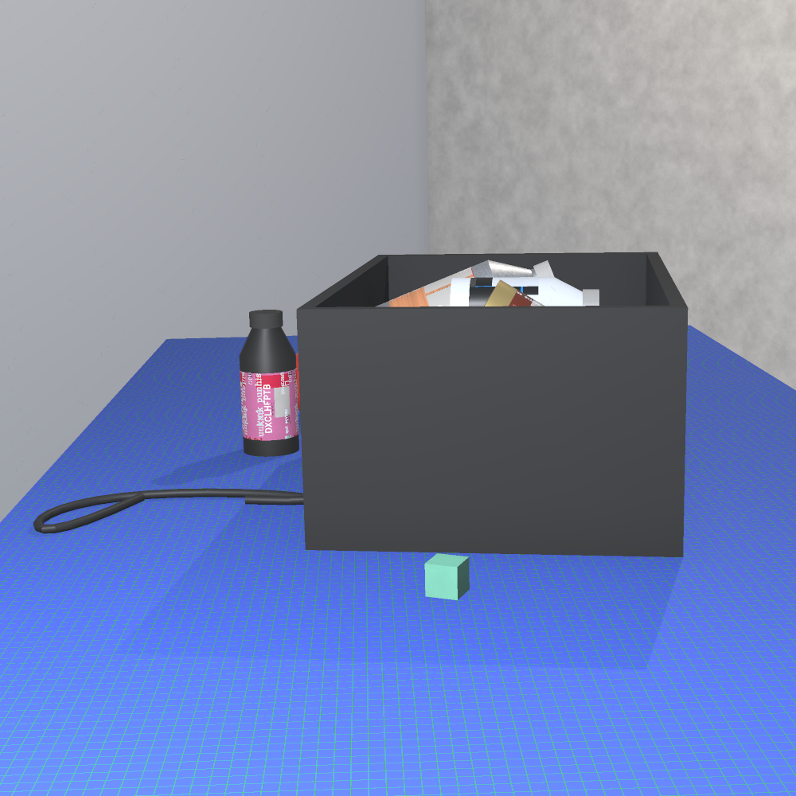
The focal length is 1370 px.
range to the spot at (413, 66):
4.30 metres
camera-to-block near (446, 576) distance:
0.85 metres
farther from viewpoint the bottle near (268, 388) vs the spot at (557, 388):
The bottle near (268, 388)
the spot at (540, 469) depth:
0.93 metres
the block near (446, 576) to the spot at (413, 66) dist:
3.64 metres
